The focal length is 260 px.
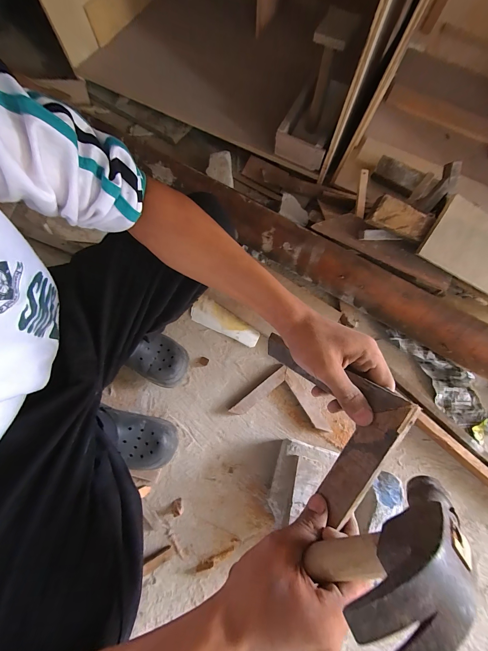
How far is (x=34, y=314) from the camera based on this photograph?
0.285 metres

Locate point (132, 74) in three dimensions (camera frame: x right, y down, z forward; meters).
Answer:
(-0.409, -0.924, 0.957)

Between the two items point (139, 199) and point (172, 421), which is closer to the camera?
point (139, 199)

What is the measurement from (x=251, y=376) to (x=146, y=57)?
1.178 metres

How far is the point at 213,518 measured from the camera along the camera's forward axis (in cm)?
61.4

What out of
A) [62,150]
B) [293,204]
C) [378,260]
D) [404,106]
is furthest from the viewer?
[404,106]

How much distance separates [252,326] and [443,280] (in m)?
0.509

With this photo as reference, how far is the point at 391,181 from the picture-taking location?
0.788m

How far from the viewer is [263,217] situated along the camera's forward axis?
0.720 metres

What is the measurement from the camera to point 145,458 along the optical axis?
580 millimetres

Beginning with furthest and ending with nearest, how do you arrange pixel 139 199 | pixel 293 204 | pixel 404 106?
1. pixel 404 106
2. pixel 293 204
3. pixel 139 199

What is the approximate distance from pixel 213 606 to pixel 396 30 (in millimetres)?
1315

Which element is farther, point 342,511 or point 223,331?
point 223,331

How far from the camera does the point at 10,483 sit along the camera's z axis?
337mm

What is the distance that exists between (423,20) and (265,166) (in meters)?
0.972

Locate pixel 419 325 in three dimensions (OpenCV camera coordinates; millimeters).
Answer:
(464, -1, 688)

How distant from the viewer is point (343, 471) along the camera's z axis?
0.783ft

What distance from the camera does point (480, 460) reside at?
24.50 inches

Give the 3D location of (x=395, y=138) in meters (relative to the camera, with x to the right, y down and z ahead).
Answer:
(0.535, -0.661, 0.916)

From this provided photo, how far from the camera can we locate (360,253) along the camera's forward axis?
686 mm

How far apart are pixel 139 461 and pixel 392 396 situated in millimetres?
560

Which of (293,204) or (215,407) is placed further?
(293,204)

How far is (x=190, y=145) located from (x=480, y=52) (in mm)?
1192
